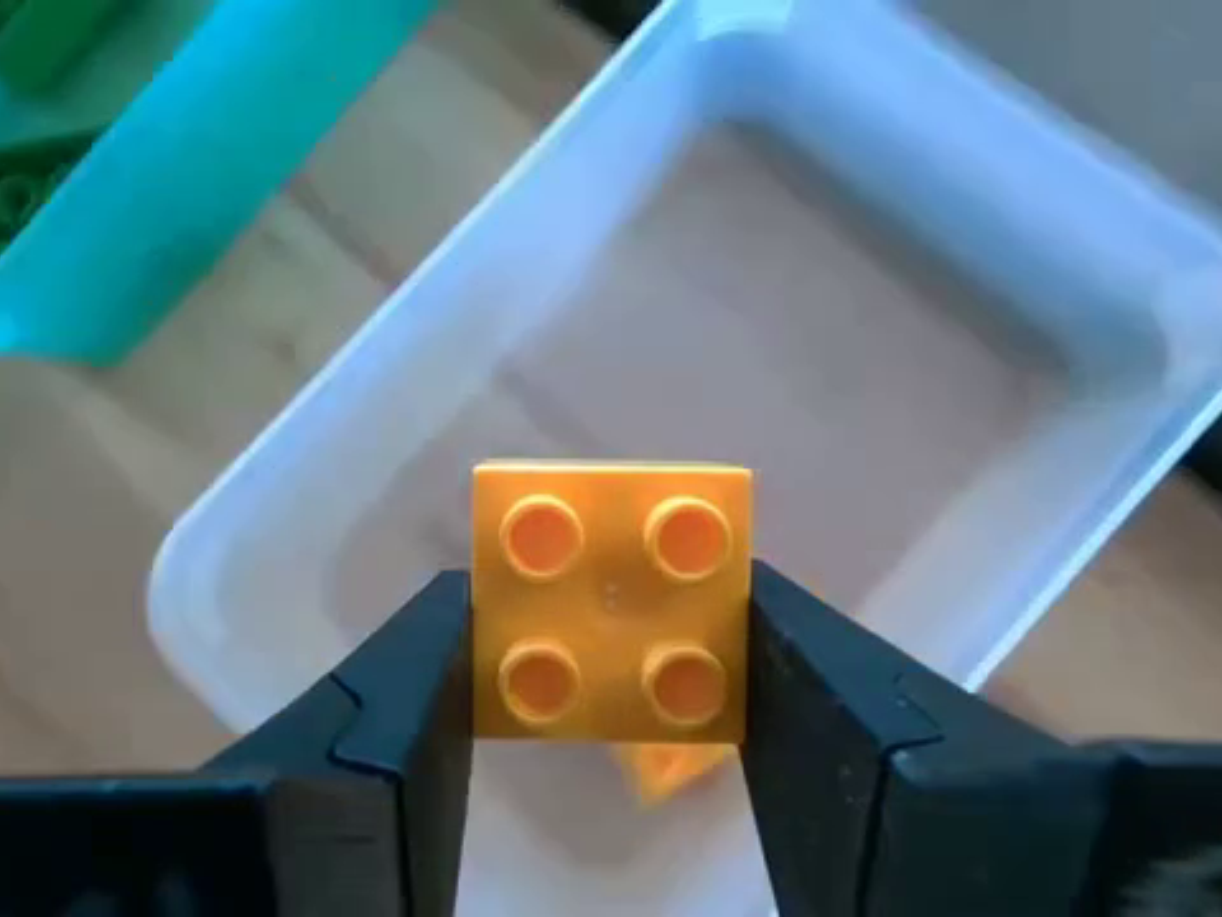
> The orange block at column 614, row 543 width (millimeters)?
Roughly 30mm
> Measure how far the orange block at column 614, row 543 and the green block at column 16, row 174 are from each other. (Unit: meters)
Roughly 0.230m
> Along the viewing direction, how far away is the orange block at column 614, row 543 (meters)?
Roughly 0.092m
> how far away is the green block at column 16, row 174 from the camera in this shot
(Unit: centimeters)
Roughly 23.5cm
